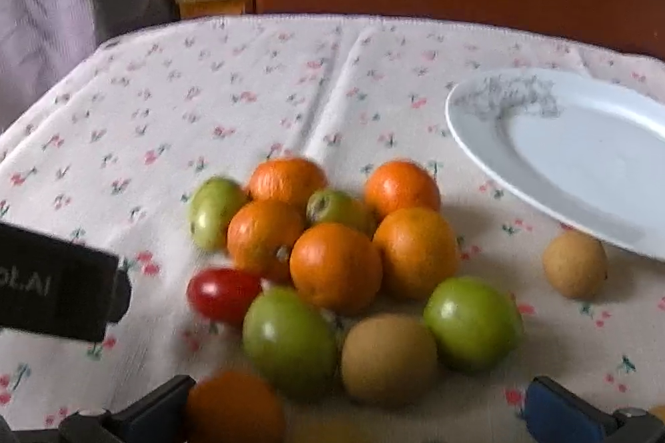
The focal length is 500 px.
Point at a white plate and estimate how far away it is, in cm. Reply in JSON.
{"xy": [603, 158], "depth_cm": 25.6}
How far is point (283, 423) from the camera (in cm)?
13.5
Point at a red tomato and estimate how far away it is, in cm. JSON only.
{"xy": [219, 293], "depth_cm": 16.8}
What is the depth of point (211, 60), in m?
0.36
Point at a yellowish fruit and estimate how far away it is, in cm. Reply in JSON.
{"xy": [389, 365], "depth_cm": 14.3}
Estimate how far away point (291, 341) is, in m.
0.15
